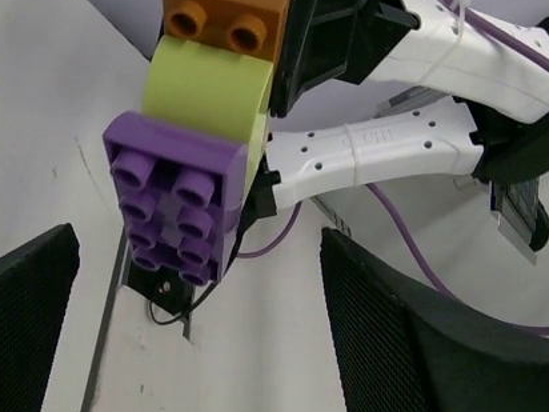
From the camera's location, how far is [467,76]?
410 mm

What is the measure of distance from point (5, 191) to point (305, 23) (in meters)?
0.347

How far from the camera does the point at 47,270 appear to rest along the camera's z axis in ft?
0.406

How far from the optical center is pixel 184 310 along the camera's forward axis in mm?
547

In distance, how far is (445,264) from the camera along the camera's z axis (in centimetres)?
127.5

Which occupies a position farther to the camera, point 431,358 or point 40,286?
point 40,286

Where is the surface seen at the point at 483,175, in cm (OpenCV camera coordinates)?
(19.5, -3.0, 51.2)

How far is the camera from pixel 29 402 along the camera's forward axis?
0.114m

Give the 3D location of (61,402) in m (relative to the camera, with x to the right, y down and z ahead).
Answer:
(-0.162, 0.149, 0.389)

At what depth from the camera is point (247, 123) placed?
0.133 m

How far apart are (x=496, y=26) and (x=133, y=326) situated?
39.2cm

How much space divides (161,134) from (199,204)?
18mm

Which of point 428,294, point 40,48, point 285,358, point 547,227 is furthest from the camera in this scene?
point 547,227

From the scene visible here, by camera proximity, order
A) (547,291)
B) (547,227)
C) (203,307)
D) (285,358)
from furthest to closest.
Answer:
(547,291), (547,227), (285,358), (203,307)

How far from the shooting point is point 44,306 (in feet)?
0.401

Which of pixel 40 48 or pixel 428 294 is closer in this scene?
pixel 428 294

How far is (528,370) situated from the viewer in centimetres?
5.9

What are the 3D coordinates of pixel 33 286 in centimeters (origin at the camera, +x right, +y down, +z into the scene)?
(-5.5, 1.8, 11.4)

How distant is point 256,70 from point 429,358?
0.268 feet

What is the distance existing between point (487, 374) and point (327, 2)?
0.527 feet

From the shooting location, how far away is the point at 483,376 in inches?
2.64

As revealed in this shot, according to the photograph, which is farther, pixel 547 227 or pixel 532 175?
pixel 547 227

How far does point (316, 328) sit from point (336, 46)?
67.0 cm
